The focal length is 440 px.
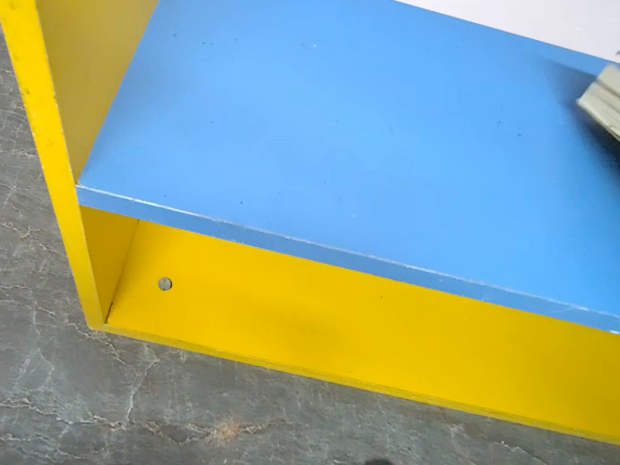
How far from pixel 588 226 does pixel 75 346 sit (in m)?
0.296

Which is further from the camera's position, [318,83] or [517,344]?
[517,344]

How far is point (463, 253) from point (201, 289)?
0.173 meters

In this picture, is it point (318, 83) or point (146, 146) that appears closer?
point (146, 146)

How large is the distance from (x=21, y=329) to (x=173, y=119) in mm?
176

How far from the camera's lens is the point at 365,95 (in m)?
0.249

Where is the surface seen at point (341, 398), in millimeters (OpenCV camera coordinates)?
(19, 105, 306)

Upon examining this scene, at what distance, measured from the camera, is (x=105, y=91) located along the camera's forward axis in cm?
17.5

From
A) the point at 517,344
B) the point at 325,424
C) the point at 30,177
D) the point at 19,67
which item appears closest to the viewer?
the point at 19,67

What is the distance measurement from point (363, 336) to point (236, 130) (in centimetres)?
18.0

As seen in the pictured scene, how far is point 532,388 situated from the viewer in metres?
0.345

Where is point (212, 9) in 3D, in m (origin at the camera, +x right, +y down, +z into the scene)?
(-0.058, -0.120, 0.250)

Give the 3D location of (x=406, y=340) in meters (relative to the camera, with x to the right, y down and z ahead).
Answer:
(0.066, 0.073, 0.333)

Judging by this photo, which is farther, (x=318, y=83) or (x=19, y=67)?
(x=318, y=83)

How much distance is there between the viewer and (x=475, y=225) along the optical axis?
0.220 m

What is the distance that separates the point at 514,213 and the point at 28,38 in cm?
21.6

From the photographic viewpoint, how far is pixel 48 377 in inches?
9.85

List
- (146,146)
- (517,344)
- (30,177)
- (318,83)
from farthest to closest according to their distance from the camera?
(517,344) → (30,177) → (318,83) → (146,146)

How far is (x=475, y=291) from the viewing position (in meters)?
0.206

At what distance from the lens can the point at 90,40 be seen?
0.149 meters

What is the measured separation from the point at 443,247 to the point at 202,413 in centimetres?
17.3

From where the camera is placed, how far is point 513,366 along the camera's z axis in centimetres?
35.0

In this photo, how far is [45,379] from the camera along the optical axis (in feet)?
0.817
